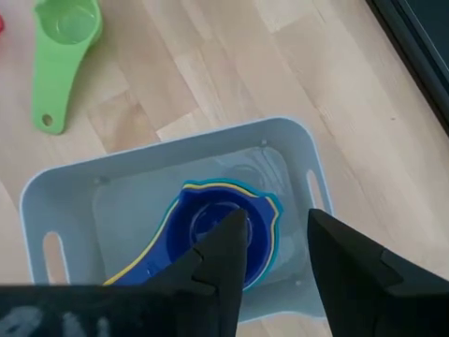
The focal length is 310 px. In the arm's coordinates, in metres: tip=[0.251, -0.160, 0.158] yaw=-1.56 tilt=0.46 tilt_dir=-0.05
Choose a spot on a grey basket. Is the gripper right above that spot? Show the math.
Grey basket: at (65, 178)
Where the gripper would land: (262, 209)
Offset right in the image ≈ -0.138 m
Offset up in the image ≈ 0.020 m
Image right, in the arm's axes = (cos(yaw), sin(yaw)) = (cos(-1.56), sin(-1.56)) = (0.011, -1.000)
Image up, in the arm's axes = (-sin(yaw), cos(yaw)) = (1.000, 0.011)
Move = offset right × image right + offset up × image up = -0.138 × (0.011, -1.000) + 0.020 × (1.000, 0.011) = (0.018, 0.138) m
Target = tip + move = (0.251, -0.160) + (0.018, 0.138) = (0.269, -0.022) m
Distance to move = √(0.018² + 0.138²) = 0.139 m
Lined up (within 0.02 m)? 0.139 ≥ 0.02, so no
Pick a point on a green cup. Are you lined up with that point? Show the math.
Green cup: at (65, 47)
Where the gripper would land: (262, 209)
Offset right in the image ≈ -0.167 m
Offset up in the image ≈ 0.135 m
Image right, in the arm's axes = (cos(yaw), sin(yaw)) = (cos(-1.56), sin(-1.56)) = (0.011, -1.000)
Image up, in the arm's axes = (-sin(yaw), cos(yaw)) = (1.000, 0.011)
Move = offset right × image right + offset up × image up = -0.167 × (0.011, -1.000) + 0.135 × (1.000, 0.011) = (0.133, 0.168) m
Target = tip + move = (0.251, -0.160) + (0.133, 0.168) = (0.384, 0.008) m
Distance to move = √(0.133² + 0.168²) = 0.214 m
Lined up (within 0.02 m)? 0.214 ≥ 0.02, so no
